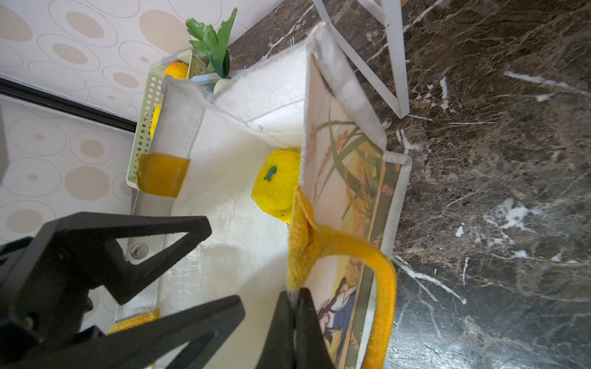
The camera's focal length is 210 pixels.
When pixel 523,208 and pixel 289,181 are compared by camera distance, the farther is pixel 523,208.
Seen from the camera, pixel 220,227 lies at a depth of 25 centimetres.
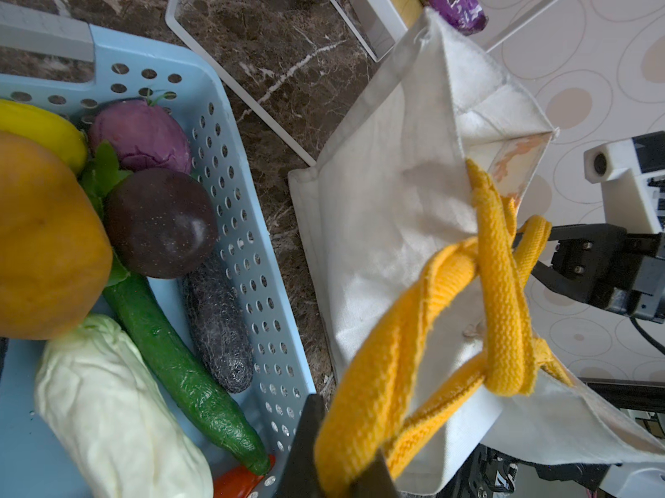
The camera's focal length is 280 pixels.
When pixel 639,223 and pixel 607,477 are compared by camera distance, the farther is pixel 607,477.
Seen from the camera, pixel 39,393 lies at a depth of 14 centimetres.
